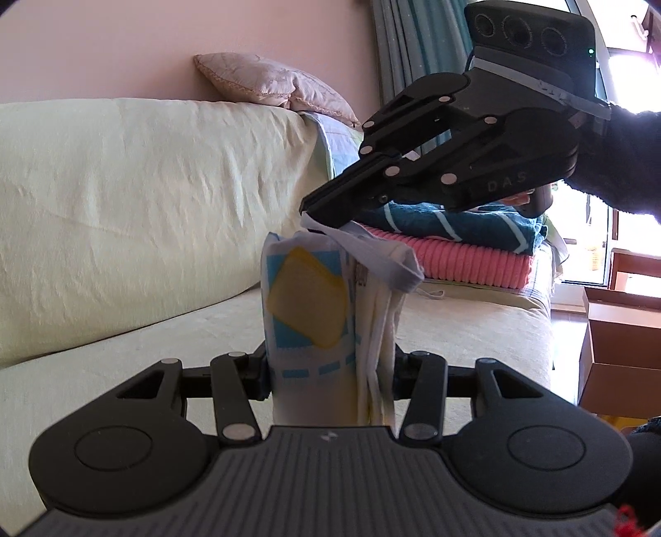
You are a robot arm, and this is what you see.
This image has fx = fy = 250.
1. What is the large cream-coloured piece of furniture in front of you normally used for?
Sitting or lounging on
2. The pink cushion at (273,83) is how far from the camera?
By my estimate, the pink cushion at (273,83) is 24.1 inches from the camera.
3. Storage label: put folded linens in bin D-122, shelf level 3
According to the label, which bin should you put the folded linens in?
Bin D-122
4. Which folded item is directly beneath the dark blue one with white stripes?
The pink ribbed folded item is directly beneath it.
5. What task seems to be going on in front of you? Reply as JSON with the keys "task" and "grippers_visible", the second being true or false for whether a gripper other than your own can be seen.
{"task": "folding or handling fabric items", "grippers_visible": true}
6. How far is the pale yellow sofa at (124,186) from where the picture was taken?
The range from the camera to the pale yellow sofa at (124,186) is 15.7 inches.
